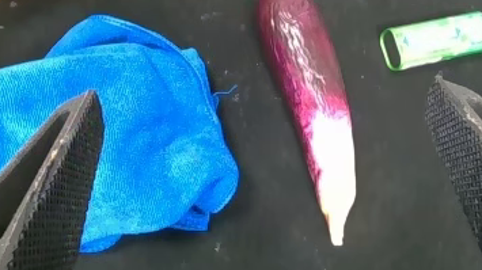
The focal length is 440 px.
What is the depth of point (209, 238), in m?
0.273
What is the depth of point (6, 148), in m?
0.214
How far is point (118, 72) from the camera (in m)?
0.244
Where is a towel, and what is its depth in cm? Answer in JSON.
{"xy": [140, 130], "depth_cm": 24.3}
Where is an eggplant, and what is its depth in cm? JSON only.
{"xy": [308, 88], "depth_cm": 27.4}
